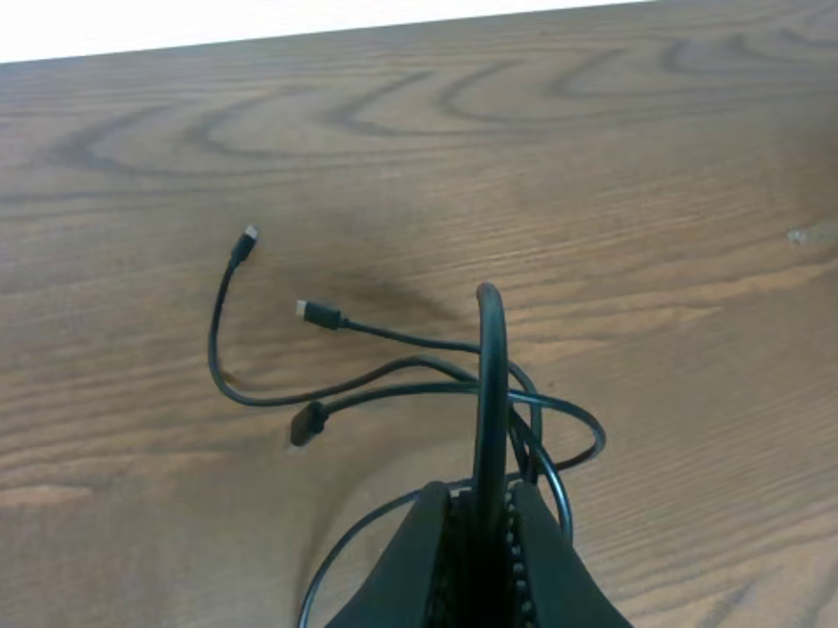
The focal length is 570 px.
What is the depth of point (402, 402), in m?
0.38
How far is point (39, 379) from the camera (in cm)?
34.2
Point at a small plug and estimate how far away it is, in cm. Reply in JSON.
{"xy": [308, 424], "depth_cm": 35.8}
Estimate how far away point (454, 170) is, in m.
0.46
